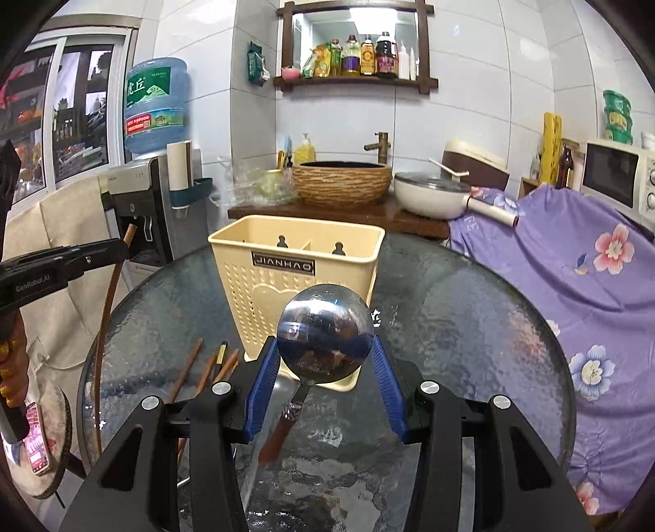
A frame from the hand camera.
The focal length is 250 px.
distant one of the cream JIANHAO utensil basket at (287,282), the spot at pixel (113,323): The spot at pixel (113,323).
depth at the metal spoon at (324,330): 11 cm.
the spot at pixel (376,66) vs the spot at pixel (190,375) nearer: The spot at pixel (190,375).
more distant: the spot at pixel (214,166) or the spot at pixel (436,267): The spot at pixel (214,166).
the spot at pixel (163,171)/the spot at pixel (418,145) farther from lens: The spot at pixel (418,145).
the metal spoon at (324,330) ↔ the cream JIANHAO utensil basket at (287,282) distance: 9 cm.
